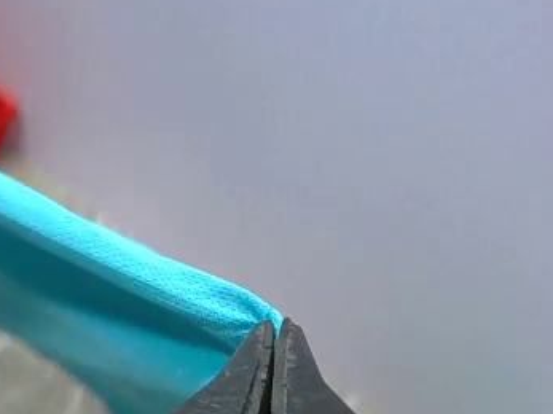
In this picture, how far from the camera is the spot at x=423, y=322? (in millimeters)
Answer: approx. 771 mm
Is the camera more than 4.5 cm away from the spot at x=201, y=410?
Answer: yes
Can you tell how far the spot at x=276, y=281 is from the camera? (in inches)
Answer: approx. 33.7 in
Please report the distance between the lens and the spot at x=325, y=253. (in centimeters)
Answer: approx. 79.7 cm
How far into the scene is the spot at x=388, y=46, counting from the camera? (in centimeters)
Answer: approx. 64.8 cm
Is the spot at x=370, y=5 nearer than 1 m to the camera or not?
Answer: yes
